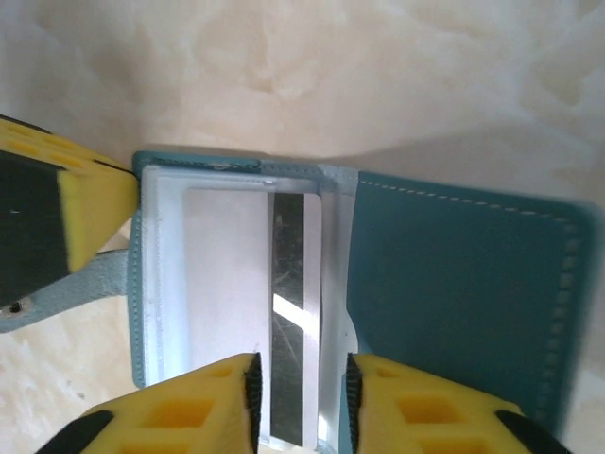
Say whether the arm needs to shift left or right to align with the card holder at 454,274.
Right.
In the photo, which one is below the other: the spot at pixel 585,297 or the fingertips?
In the photo, the fingertips are below the spot at pixel 585,297.
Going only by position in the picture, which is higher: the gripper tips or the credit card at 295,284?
The credit card at 295,284 is higher in the picture.
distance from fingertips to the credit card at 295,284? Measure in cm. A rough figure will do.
Looks like 4 centimetres.
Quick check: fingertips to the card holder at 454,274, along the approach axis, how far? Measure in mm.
Estimated 11 millimetres.
